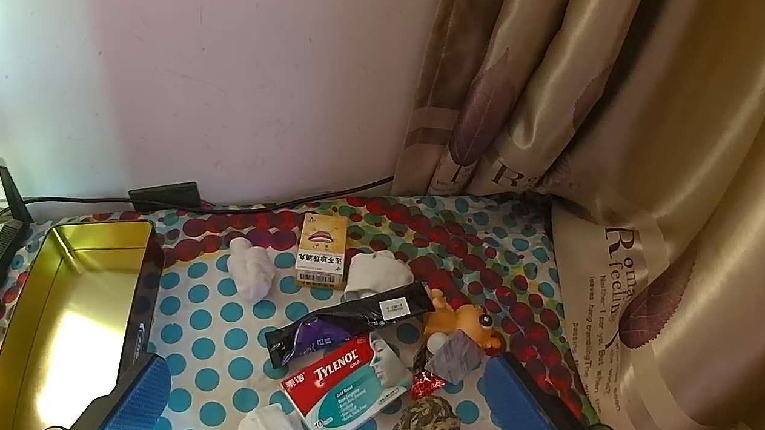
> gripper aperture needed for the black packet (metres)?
About 0.035 m.
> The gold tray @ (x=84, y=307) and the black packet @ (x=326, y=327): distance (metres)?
I'd say 0.276 m.
